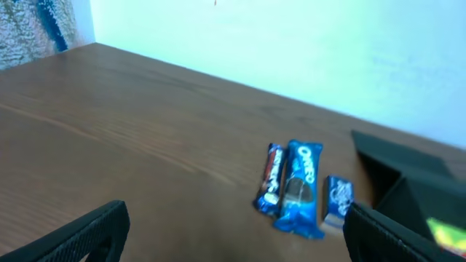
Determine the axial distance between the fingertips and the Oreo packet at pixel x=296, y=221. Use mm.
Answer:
Roughly 133 millimeters
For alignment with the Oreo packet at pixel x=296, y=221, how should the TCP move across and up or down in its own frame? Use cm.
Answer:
Right: 7.4 centimeters, down: 14.7 centimeters
